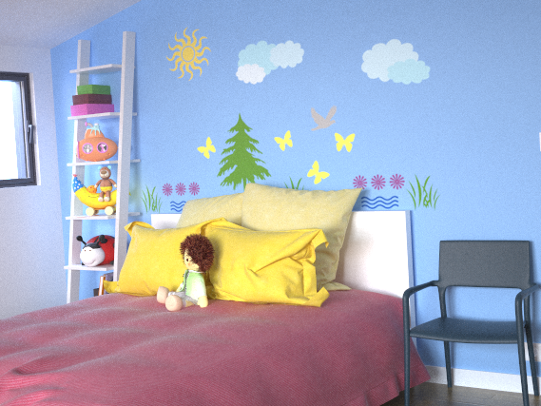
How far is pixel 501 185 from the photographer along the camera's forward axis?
3.72 m

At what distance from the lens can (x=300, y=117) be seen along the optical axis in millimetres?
4245

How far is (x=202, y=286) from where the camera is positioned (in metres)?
3.61

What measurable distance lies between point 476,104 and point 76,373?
84.1 inches

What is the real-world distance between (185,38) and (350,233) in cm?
146

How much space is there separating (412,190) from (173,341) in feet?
5.00

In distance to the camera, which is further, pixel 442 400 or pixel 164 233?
pixel 164 233

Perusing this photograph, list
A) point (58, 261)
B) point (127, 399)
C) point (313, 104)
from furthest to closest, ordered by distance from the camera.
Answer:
point (58, 261) > point (313, 104) > point (127, 399)

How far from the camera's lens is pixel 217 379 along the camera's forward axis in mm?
2696

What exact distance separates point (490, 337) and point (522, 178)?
73 centimetres

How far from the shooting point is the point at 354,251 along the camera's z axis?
4048 mm

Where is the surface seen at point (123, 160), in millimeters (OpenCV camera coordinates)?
(-827, -240, 4688)

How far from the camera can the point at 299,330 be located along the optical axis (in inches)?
127

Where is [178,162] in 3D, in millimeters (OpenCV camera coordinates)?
(-518, -230, 4704)

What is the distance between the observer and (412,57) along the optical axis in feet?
12.8

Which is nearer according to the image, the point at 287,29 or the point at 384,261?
the point at 384,261

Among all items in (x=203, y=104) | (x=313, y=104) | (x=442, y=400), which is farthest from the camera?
(x=203, y=104)

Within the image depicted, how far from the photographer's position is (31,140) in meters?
5.06

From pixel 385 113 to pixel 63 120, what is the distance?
7.17ft

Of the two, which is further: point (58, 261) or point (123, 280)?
point (58, 261)

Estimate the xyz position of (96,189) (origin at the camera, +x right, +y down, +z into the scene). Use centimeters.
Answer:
(-99, -8, 476)

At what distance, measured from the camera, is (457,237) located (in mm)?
3849

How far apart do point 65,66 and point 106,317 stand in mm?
2207
